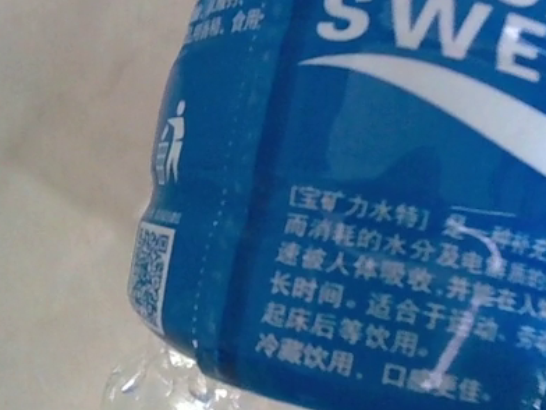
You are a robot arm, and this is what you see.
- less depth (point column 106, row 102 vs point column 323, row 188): Point column 323, row 188
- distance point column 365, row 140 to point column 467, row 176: 0.012 meters
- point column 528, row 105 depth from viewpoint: 0.064 meters
